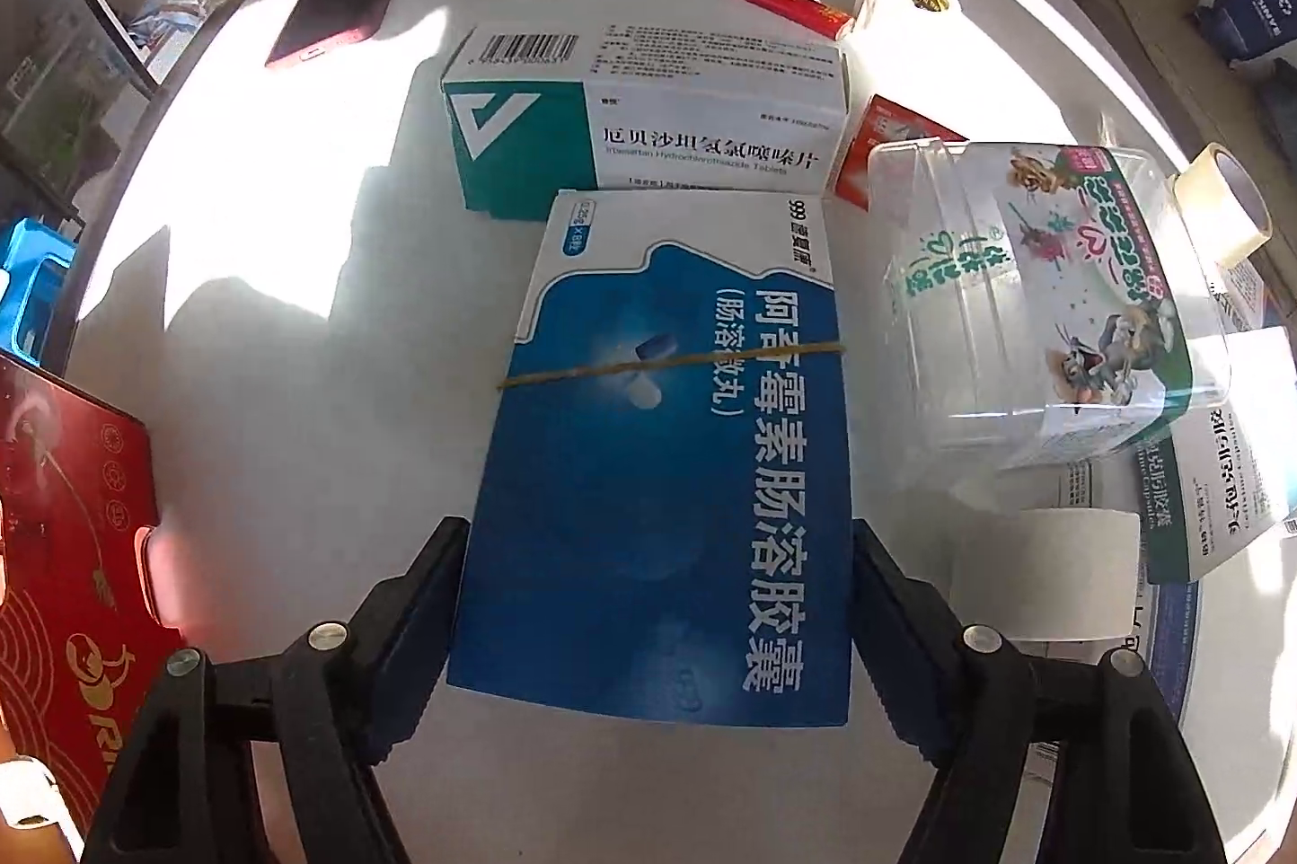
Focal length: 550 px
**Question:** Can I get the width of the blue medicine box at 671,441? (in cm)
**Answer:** 7.1 centimeters.

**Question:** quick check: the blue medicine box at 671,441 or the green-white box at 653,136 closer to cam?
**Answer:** The blue medicine box.

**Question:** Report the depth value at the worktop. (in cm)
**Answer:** 15.6 centimeters.

